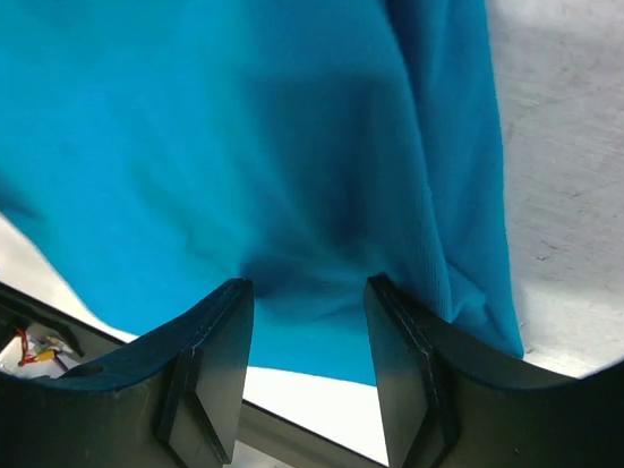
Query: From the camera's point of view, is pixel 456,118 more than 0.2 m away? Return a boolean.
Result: False
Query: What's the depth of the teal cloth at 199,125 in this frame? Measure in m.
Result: 0.124 m
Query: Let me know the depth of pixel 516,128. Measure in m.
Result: 0.100 m
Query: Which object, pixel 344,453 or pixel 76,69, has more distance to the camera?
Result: Pixel 344,453
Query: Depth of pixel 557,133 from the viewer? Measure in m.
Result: 0.097 m
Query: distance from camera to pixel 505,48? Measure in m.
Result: 0.088 m
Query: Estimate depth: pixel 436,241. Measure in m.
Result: 0.112 m
